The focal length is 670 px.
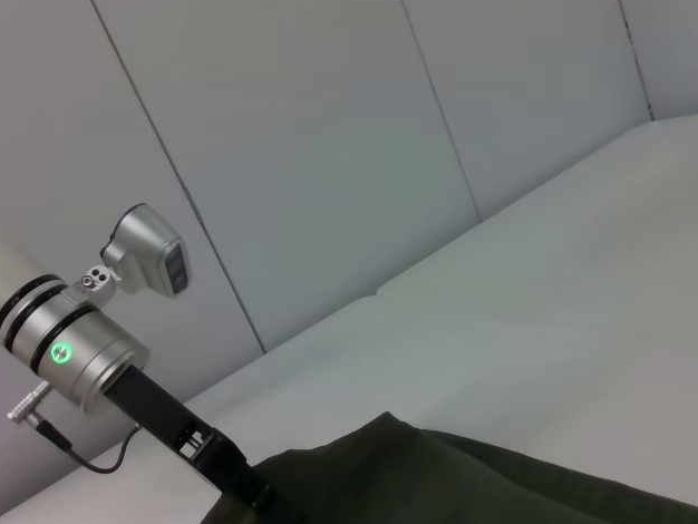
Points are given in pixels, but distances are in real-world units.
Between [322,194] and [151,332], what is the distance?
280 millimetres

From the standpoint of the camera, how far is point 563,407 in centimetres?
47.9

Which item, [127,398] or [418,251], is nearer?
[127,398]

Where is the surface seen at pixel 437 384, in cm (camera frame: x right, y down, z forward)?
(7.8, 10.7, 59.2)

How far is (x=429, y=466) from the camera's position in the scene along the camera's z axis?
47.1cm

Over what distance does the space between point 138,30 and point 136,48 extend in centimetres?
2.0

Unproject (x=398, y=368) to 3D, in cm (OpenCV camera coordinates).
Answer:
(4.8, 10.4, 65.6)

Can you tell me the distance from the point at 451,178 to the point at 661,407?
1.956 feet

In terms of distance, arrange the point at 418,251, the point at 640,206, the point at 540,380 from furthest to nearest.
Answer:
the point at 418,251 → the point at 640,206 → the point at 540,380

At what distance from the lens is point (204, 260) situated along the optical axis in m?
0.833

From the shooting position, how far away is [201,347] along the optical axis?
2.752 ft

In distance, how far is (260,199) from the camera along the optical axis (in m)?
0.860

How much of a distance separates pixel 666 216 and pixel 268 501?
20.80 inches

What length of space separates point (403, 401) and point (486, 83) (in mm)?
591

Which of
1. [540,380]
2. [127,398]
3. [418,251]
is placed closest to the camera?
[127,398]

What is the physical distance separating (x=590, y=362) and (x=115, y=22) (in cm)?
62.0

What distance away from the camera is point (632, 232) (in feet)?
2.390

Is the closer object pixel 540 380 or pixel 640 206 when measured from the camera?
pixel 540 380

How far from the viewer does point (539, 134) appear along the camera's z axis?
3.459ft

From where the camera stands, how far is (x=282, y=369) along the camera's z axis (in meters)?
0.782

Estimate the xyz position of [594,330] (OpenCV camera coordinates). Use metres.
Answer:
(0.205, 0.057, 0.564)

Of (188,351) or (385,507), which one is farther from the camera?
(188,351)

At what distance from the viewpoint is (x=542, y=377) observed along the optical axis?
0.528m
